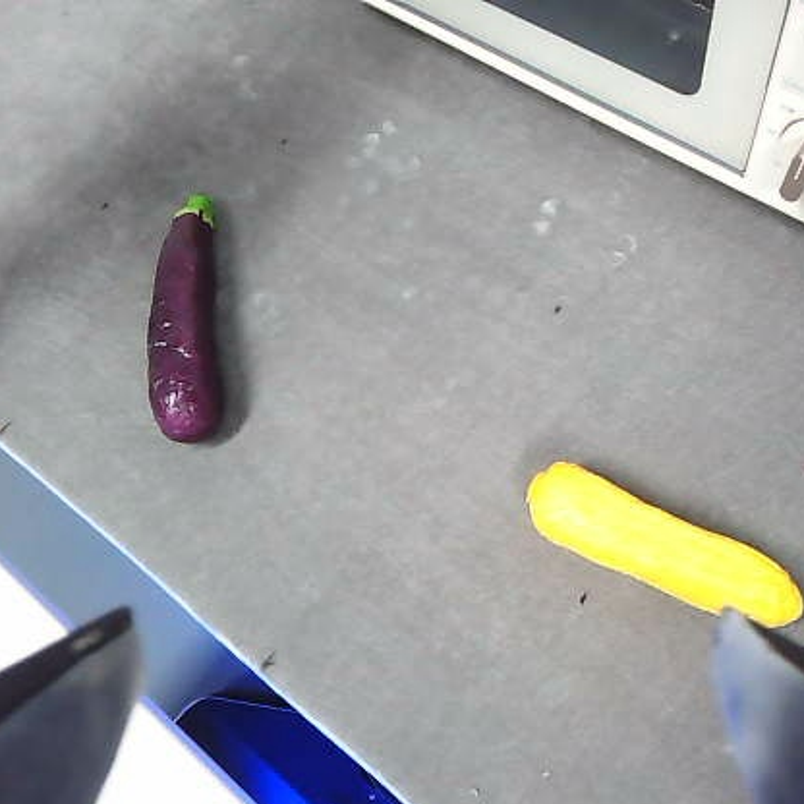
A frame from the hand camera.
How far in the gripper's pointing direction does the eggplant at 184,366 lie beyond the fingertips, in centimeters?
33.7 cm
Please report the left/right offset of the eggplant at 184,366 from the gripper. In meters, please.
Left by 0.129 m
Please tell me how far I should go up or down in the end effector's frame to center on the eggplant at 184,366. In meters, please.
Down by 0.049 m
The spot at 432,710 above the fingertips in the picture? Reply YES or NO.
NO
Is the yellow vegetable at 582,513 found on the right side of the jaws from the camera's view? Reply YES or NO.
YES
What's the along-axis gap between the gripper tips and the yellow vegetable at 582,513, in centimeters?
25.5 cm
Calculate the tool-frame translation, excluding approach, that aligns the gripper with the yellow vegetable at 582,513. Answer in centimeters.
Right by 7.3 cm / down by 9.7 cm
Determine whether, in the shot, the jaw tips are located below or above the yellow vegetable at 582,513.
Below
